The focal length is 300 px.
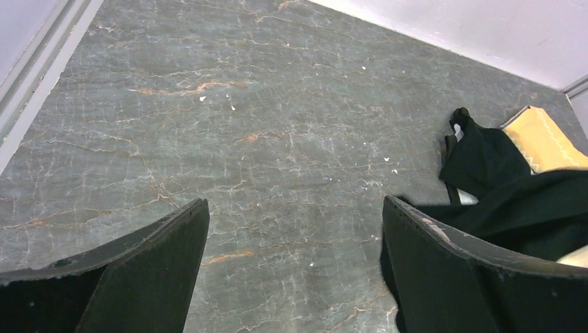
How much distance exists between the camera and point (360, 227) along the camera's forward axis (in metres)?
0.440

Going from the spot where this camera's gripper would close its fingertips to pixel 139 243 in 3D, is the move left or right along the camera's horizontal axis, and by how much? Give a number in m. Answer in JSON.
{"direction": "left", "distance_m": 0.046}

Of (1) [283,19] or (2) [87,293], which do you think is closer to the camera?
(2) [87,293]

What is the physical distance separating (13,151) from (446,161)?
62.4cm

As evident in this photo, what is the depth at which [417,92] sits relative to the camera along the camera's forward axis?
0.615 metres

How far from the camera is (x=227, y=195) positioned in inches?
15.72

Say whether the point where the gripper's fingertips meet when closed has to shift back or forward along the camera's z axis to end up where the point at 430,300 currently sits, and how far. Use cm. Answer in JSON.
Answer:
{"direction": "back", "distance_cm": 5.4}

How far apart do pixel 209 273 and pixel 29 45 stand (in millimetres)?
400

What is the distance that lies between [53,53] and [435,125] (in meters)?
0.639

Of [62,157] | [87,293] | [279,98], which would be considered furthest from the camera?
[279,98]

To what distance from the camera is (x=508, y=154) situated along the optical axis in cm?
53.3

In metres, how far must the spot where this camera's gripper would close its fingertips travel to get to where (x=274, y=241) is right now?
0.257

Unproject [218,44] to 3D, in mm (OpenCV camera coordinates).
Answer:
(-136, -210, 507)

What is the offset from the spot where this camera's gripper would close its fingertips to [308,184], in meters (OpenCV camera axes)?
(0.017, 0.007, 0.295)

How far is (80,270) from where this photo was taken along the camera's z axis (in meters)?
0.065

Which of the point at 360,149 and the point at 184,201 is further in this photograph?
the point at 360,149

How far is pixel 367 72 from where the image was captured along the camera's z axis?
1.944 feet

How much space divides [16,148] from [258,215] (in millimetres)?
293

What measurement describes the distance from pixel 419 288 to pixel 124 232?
34.3cm

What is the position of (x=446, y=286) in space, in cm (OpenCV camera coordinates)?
(4.2, 3.4, 8.5)

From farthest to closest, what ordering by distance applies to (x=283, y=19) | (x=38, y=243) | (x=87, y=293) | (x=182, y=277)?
1. (x=283, y=19)
2. (x=38, y=243)
3. (x=182, y=277)
4. (x=87, y=293)

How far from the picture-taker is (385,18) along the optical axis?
0.680 m

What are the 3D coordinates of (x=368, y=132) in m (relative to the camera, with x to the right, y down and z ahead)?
(0.122, -0.062, 0.525)

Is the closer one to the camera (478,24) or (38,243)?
(38,243)

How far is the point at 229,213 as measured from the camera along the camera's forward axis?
15.37 inches

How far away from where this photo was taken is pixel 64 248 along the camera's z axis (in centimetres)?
31.9

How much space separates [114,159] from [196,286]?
0.188 metres
